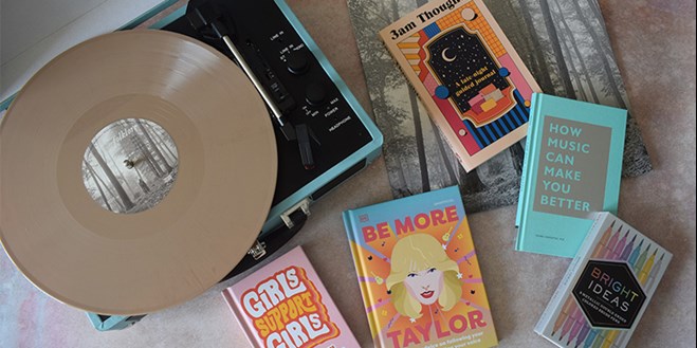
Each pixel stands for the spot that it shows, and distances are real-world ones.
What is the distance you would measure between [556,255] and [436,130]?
0.28 m

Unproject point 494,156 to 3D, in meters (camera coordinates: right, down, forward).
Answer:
(0.24, -0.03, 1.04)

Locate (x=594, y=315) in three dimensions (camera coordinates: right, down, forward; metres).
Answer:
(0.38, 0.22, 0.97)

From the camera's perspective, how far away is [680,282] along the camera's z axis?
40.0 inches

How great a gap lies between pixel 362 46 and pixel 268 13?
197 mm

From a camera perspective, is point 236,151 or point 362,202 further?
point 362,202

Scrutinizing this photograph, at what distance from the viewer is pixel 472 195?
3.42ft

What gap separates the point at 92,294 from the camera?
2.71 ft

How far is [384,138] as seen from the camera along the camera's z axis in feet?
3.48

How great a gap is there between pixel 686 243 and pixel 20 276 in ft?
3.60

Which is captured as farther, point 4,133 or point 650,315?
point 650,315

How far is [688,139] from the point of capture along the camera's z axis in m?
1.05

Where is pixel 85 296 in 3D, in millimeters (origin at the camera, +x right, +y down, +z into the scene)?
(-348, 162, 826)

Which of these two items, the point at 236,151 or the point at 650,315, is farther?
the point at 650,315

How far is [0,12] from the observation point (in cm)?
97

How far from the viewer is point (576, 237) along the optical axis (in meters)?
1.01

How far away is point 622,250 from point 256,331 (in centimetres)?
59

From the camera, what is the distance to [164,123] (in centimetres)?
86

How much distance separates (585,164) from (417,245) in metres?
0.30

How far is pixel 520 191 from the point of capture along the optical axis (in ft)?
3.35

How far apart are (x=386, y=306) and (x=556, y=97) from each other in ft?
1.42
